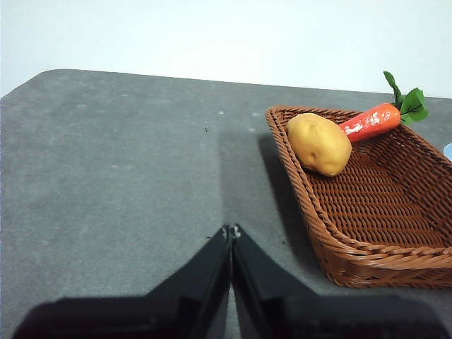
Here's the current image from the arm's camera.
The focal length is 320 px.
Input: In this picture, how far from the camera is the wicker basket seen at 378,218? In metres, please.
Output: approx. 0.346 metres
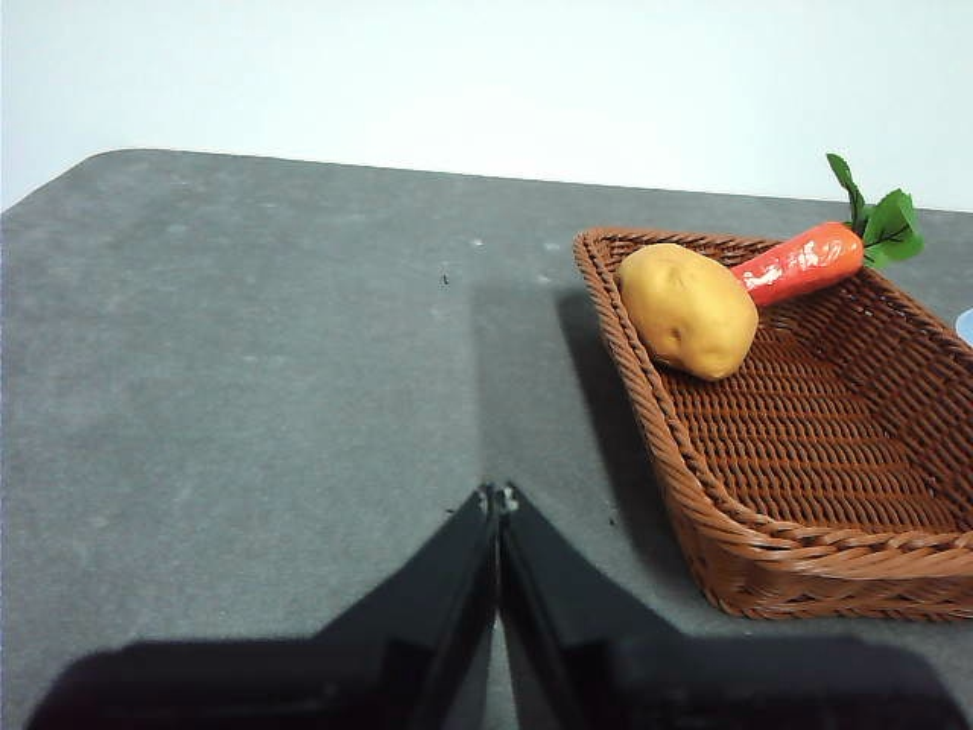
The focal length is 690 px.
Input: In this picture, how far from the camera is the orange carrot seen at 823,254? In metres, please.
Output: approx. 0.432 metres
